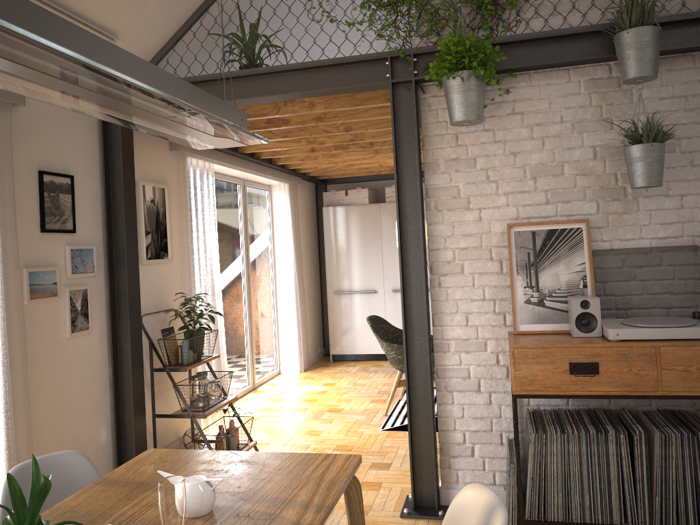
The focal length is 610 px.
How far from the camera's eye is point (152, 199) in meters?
4.30

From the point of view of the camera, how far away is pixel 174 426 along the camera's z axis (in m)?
4.46

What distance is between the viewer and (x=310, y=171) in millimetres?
7120

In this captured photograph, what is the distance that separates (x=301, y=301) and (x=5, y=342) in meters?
4.49

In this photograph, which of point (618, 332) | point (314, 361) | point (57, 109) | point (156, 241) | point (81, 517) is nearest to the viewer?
point (81, 517)

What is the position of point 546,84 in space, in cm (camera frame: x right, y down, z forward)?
(105, -81, 323)

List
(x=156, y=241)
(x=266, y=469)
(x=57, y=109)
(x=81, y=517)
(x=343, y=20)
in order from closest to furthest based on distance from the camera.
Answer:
1. (x=81, y=517)
2. (x=266, y=469)
3. (x=57, y=109)
4. (x=156, y=241)
5. (x=343, y=20)

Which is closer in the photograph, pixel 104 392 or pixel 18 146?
pixel 18 146

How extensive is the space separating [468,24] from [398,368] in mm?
2977

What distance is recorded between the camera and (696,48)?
2996 mm

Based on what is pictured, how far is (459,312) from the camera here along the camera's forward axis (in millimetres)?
3326

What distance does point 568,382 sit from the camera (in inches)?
109

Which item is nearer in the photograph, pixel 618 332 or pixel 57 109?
pixel 618 332

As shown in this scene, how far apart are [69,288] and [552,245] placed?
8.74 ft

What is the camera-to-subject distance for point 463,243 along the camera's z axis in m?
3.32

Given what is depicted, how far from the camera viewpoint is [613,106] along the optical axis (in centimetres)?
315

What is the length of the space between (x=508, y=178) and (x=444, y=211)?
0.38 metres

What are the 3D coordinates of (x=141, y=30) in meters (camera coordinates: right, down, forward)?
(-1.20, -1.18, 3.47)

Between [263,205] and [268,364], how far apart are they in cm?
184

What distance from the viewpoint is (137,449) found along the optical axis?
3710mm

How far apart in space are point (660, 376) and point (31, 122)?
11.0ft

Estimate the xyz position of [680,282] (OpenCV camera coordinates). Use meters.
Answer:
(1.66, 0.23, 3.05)
